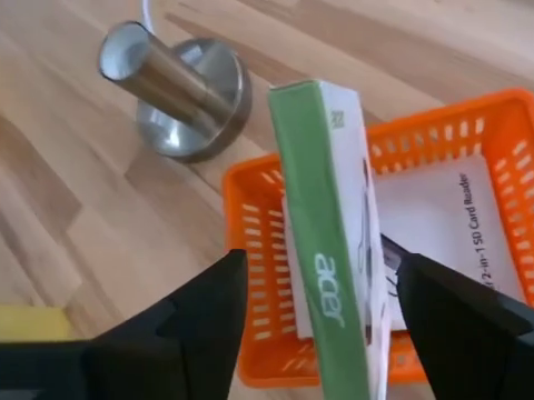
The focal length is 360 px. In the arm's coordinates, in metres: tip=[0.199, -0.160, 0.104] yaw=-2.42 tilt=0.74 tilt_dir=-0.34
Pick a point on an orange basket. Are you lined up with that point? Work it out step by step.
Orange basket: at (514, 146)
Going straight down, the gripper lands at: (392, 281)
Error right in the image ≈ 0.066 m
Error up in the image ≈ 0.057 m
Image right, in the arm's axes = (cos(yaw), sin(yaw)) = (cos(-2.42), sin(-2.42)) = (-0.751, -0.661)
Image up, in the arm's axes = (-sin(yaw), cos(yaw)) = (0.661, -0.751)
Move = error right * image right + error up * image up = 0.066 * (-0.751, -0.661) + 0.057 * (0.661, -0.751) = (-0.012, -0.086) m
New position = tip + move = (0.199, -0.160) + (-0.012, -0.086) = (0.187, -0.246) m
Distance to move = sqrt((-0.012)^2 + (-0.086)^2) = 0.087 m
Lined up (within 0.02 m)? 0.087 >= 0.02, so no
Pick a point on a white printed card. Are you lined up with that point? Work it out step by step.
White printed card: at (447, 227)
Going straight down, the gripper lands at: (392, 281)
Error right in the image ≈ 0.034 m
Error up in the image ≈ 0.026 m
Image right, in the arm's axes = (cos(yaw), sin(yaw)) = (cos(-2.42), sin(-2.42)) = (-0.751, -0.661)
Image up, in the arm's axes = (-sin(yaw), cos(yaw)) = (0.661, -0.751)
Move = error right * image right + error up * image up = 0.034 * (-0.751, -0.661) + 0.026 * (0.661, -0.751) = (-0.008, -0.042) m
New position = tip + move = (0.199, -0.160) + (-0.008, -0.042) = (0.191, -0.202) m
Distance to move = sqrt((-0.008)^2 + (-0.042)^2) = 0.043 m
Lined up (within 0.02 m)? 0.043 >= 0.02, so no
